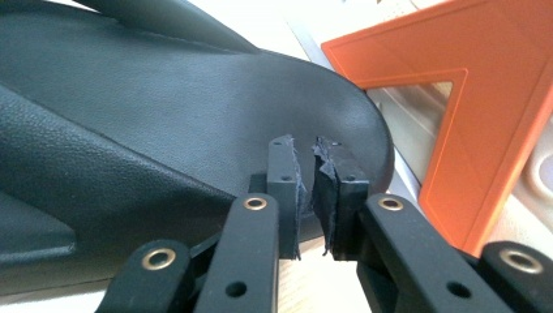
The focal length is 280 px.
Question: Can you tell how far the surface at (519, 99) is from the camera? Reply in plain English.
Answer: The distance between the lens and the surface at (519, 99) is 10 cm.

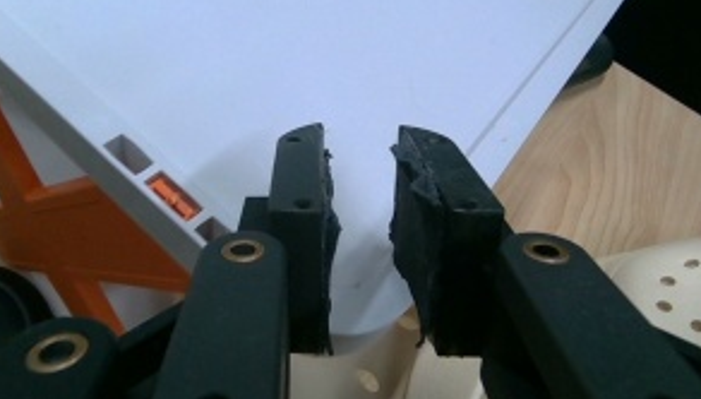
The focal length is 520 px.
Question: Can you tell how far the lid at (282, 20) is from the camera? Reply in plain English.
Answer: The distance between the lens and the lid at (282, 20) is 15 cm.

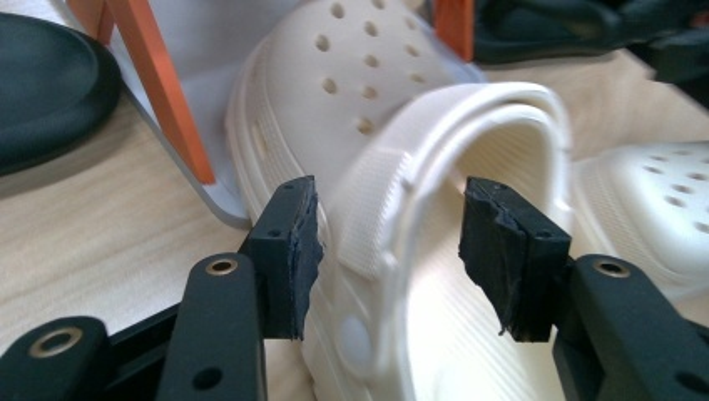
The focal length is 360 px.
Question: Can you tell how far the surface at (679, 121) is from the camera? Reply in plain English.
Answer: The distance between the lens and the surface at (679, 121) is 40 cm.

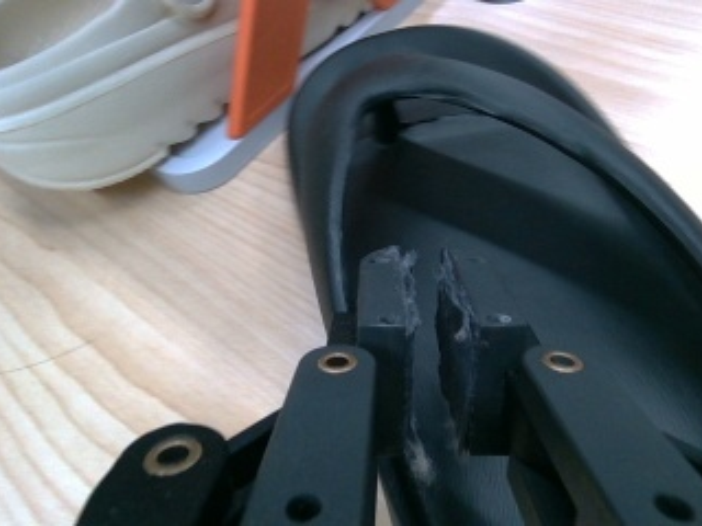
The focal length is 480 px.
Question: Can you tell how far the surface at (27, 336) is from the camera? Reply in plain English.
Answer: The distance between the lens and the surface at (27, 336) is 19 cm.

